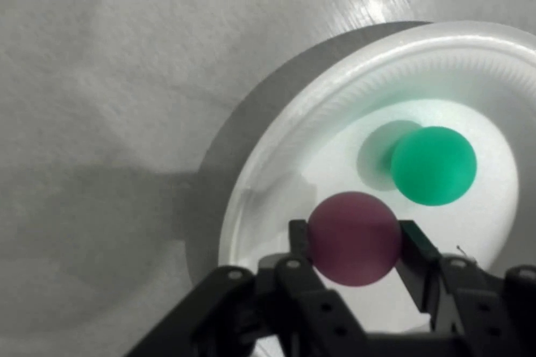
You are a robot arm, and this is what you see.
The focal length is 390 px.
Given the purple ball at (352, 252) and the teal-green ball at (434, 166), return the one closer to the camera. purple ball
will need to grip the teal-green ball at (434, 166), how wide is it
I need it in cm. 4
